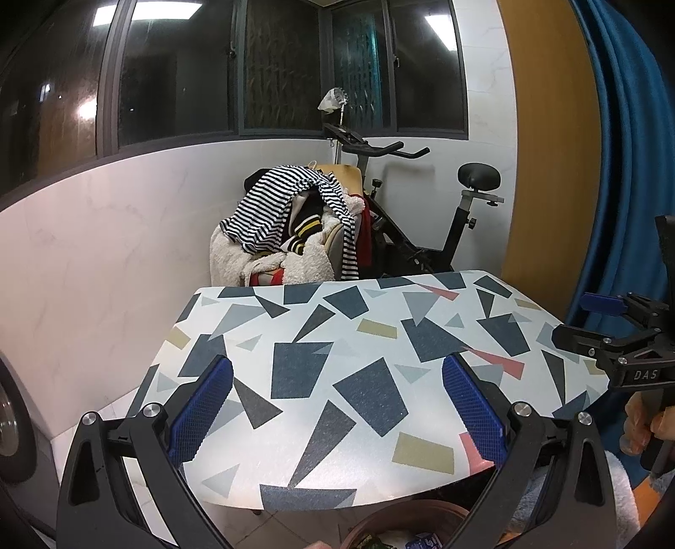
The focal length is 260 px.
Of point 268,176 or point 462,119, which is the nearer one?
point 268,176

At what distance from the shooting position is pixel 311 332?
542mm

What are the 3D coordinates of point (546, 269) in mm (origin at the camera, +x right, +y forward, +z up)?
(687, 640, 36)

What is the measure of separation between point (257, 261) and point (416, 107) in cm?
130.6

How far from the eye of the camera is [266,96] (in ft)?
4.343

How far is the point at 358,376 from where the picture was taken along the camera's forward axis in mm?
424

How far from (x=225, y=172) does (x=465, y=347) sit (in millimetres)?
1182

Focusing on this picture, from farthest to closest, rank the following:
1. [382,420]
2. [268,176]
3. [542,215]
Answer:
[268,176] > [542,215] > [382,420]

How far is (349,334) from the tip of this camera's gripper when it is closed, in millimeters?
409

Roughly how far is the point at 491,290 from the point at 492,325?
0.192 m

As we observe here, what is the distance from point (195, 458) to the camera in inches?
10.32

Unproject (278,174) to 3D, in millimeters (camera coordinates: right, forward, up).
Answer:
(-235, 994, 438)

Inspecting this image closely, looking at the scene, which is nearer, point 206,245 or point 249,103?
point 206,245

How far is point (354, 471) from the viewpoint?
26.4cm

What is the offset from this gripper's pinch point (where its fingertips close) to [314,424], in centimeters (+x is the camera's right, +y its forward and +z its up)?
(-3.0, 20.6, -17.4)

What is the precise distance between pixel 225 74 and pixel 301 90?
638 millimetres

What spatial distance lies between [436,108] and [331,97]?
71.2 cm

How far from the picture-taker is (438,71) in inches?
41.71

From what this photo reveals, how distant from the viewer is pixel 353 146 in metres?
1.059

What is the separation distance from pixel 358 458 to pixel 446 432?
131mm

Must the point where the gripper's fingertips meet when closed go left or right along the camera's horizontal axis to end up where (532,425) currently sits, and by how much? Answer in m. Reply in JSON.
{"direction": "right", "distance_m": 0.063}

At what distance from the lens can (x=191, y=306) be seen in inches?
24.60

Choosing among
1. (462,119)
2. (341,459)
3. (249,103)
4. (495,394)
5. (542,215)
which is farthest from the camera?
(249,103)

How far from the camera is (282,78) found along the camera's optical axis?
1351 mm

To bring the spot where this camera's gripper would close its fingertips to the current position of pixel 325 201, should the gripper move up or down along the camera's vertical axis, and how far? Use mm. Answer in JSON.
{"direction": "up", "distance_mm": 328}

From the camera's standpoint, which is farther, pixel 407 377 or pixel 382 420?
pixel 407 377

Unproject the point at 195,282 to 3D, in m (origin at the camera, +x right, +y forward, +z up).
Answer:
(-0.657, 1.094, -0.009)
